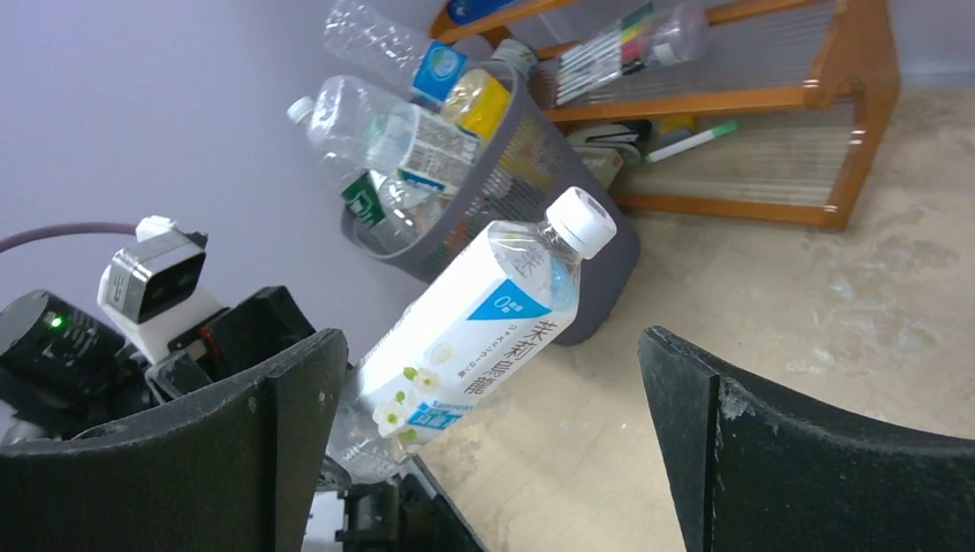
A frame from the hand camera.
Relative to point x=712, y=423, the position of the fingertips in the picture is higher.
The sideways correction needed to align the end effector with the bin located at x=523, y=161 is 2.9 cm to the right.
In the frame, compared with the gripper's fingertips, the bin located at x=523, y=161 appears higher.
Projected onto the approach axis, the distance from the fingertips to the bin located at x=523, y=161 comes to 32.4 cm.
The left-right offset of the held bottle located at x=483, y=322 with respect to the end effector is 0.4 cm to the left.
